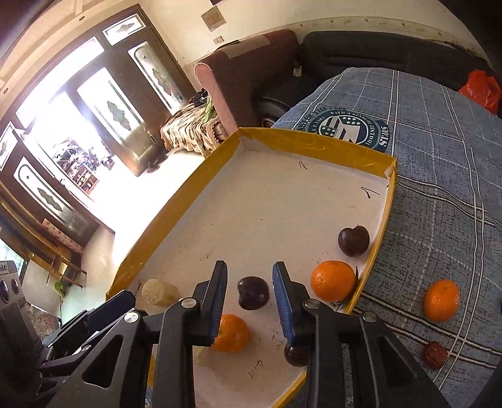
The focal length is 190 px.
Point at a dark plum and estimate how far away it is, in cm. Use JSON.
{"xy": [253, 292], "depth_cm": 14.6}
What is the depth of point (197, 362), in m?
0.145
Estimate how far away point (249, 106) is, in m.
1.179
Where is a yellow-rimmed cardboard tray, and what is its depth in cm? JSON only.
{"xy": [311, 139], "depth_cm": 21.5}
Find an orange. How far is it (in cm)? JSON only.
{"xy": [333, 280], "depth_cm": 12.6}
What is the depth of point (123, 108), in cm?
201.0
